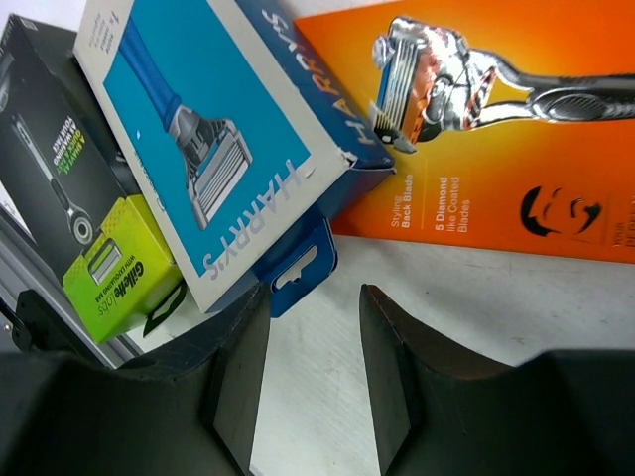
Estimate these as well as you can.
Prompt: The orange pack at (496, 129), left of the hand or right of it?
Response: right

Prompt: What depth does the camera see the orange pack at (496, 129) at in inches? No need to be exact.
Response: 6 inches

